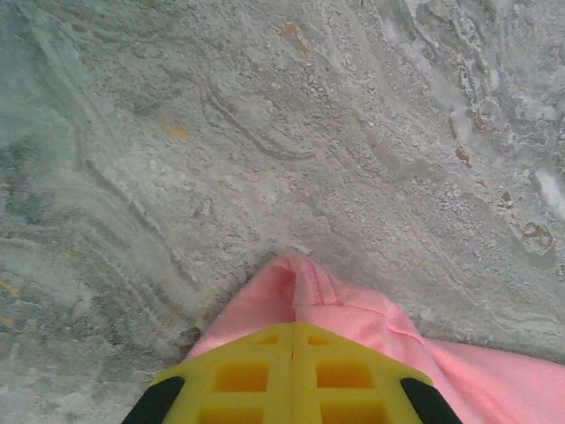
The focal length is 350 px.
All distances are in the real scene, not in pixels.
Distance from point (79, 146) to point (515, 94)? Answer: 20.2cm.
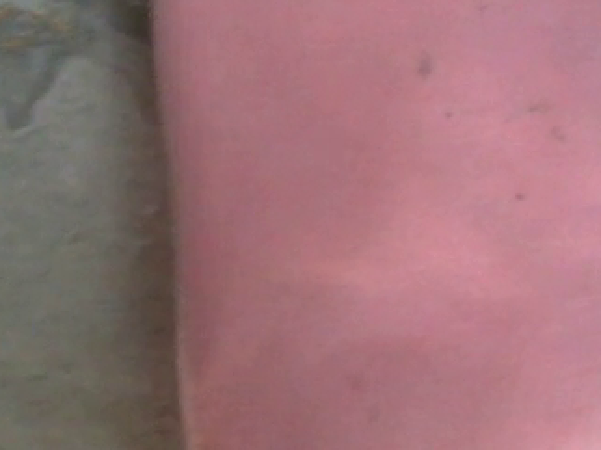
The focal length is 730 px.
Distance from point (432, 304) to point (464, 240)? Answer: 1.4cm.
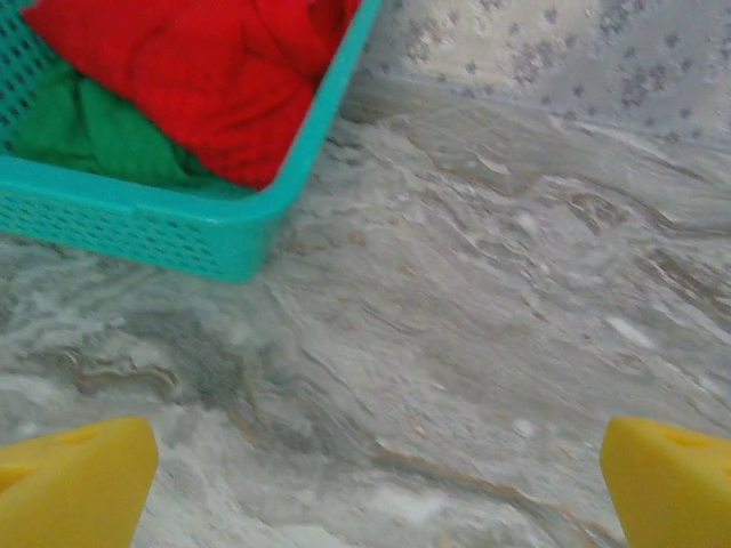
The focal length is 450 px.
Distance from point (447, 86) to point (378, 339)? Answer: 32.2cm.
